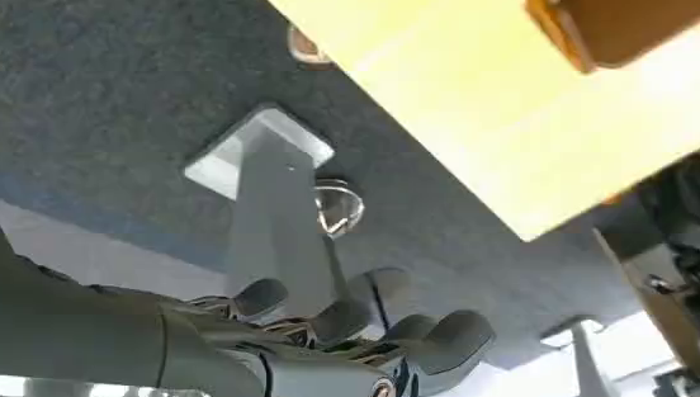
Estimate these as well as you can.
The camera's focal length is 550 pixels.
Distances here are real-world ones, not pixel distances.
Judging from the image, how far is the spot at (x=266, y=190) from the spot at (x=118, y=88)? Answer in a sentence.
The segment joining the spot at (x=266, y=190) and the spot at (x=118, y=88) has a length of 0.41 m.
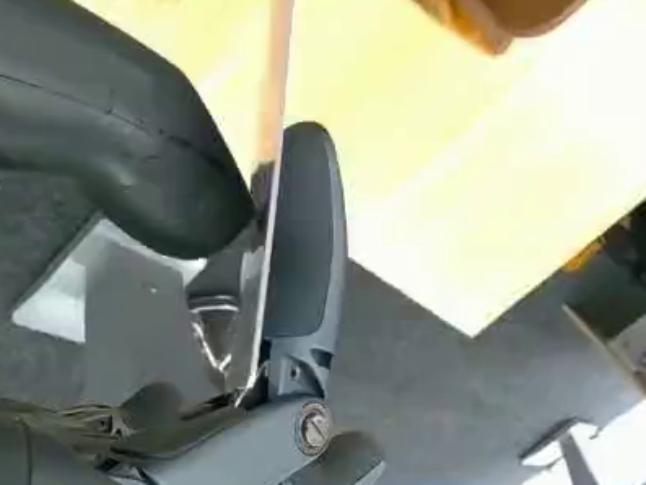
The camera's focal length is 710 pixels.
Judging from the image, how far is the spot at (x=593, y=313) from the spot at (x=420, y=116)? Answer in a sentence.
The segment joining the spot at (x=593, y=313) and the spot at (x=420, y=116) has a length of 2.34 m.
